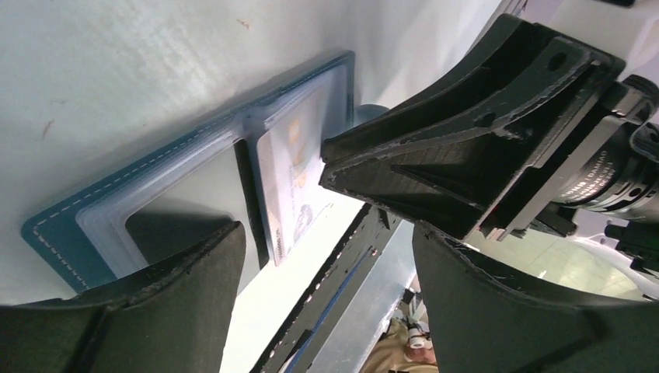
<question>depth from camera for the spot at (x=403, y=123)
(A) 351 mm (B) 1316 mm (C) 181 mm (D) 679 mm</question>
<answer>(C)</answer>
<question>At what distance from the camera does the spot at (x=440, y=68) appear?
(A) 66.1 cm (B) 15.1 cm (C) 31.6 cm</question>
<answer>(C)</answer>
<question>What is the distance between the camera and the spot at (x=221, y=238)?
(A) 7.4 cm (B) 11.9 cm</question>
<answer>(B)</answer>
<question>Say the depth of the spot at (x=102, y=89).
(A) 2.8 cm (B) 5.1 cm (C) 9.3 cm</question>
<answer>(C)</answer>
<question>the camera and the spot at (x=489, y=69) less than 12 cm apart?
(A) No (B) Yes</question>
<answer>(A)</answer>
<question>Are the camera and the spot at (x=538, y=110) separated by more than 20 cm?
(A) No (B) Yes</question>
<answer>(A)</answer>
